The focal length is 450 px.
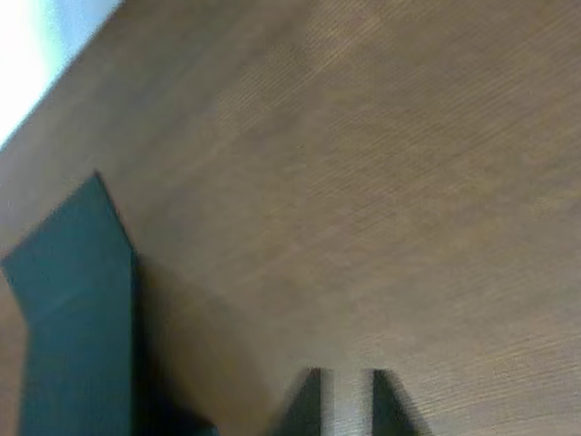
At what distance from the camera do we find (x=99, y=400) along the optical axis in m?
0.379

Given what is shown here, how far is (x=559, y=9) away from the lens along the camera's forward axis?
21.3 cm

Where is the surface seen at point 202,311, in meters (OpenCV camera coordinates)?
(-0.070, 0.076, 0.380)

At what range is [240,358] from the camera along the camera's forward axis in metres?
0.365

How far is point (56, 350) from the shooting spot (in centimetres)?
45.4

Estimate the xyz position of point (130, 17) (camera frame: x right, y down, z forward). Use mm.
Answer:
(-125, -159, 377)

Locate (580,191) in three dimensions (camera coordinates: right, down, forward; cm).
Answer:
(15.1, -1.4, 21.8)

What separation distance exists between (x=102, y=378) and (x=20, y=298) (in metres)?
0.203

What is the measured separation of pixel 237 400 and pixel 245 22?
0.944 feet

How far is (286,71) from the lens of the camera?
0.306 m

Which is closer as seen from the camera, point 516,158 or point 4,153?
point 516,158

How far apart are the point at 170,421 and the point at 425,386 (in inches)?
9.89

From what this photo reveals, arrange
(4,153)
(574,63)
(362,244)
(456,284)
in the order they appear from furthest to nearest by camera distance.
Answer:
(4,153) > (362,244) > (456,284) > (574,63)

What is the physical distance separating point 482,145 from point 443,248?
6.4cm

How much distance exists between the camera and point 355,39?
0.903 ft

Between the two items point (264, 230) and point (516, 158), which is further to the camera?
point (264, 230)

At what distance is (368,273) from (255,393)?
146 mm

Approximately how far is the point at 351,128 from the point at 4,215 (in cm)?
41.6

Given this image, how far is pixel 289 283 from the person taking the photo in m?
0.328

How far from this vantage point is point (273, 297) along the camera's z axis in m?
0.338

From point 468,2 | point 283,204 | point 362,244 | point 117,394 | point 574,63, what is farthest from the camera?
point 117,394

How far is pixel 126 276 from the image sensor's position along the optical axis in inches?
16.02

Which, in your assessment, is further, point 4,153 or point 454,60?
point 4,153
